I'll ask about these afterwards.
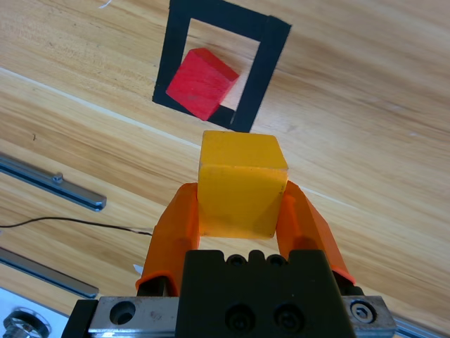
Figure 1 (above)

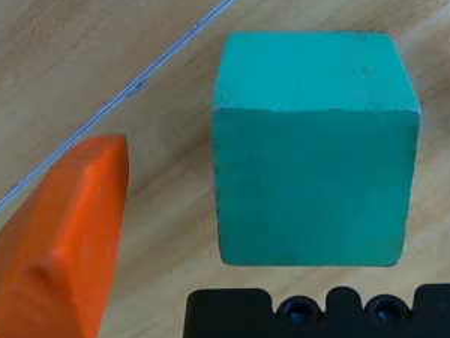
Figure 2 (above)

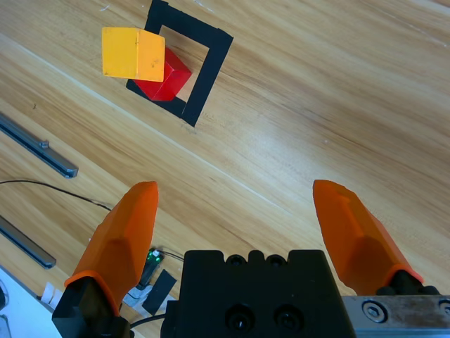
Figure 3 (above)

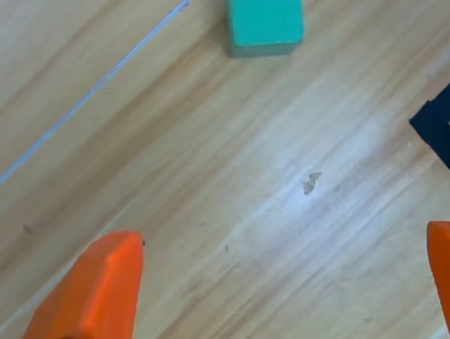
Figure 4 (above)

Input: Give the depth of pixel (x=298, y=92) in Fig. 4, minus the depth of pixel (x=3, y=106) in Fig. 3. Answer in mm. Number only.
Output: -100
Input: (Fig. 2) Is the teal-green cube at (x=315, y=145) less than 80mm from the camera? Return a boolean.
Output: false
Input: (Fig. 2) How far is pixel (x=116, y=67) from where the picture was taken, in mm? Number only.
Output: 153
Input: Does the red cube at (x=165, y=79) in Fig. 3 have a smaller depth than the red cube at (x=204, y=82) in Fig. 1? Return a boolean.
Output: false
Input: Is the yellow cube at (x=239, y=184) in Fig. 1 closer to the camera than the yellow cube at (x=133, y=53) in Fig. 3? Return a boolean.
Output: true
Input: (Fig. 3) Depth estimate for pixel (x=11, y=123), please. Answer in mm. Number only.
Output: 411
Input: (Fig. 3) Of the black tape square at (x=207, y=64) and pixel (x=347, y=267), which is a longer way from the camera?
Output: black tape square at (x=207, y=64)
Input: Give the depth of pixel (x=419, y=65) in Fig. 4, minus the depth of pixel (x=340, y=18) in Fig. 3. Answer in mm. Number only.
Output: 84
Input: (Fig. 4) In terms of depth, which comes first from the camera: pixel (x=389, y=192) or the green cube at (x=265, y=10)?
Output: green cube at (x=265, y=10)
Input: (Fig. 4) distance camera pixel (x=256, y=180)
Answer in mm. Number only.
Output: 321
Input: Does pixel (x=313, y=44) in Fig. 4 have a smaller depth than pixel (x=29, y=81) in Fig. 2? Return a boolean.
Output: false
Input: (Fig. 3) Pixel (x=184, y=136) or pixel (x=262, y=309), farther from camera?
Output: pixel (x=184, y=136)
